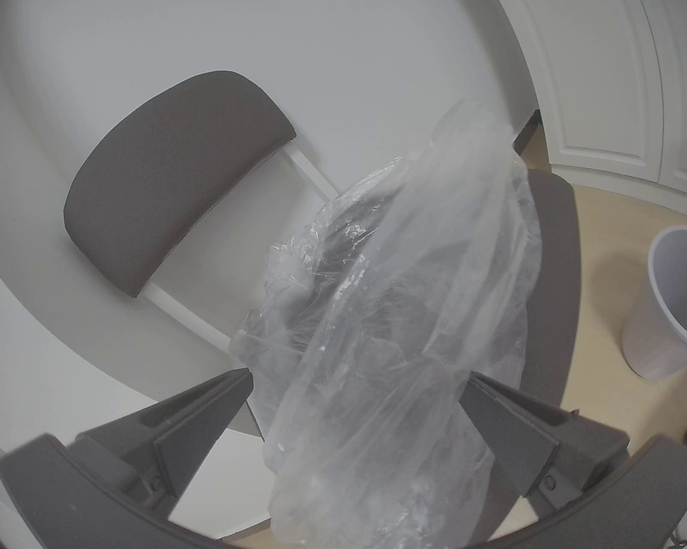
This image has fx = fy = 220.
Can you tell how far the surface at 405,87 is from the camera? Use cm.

The camera is 44.8 cm from the surface at 405,87.

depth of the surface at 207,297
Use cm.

Estimated at 42.5 cm.

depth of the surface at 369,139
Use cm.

Around 46.8 cm.

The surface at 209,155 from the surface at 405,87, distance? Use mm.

Just about 503 mm.

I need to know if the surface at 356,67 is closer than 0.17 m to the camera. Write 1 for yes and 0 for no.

0

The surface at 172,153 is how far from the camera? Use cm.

That's 24.3 cm.

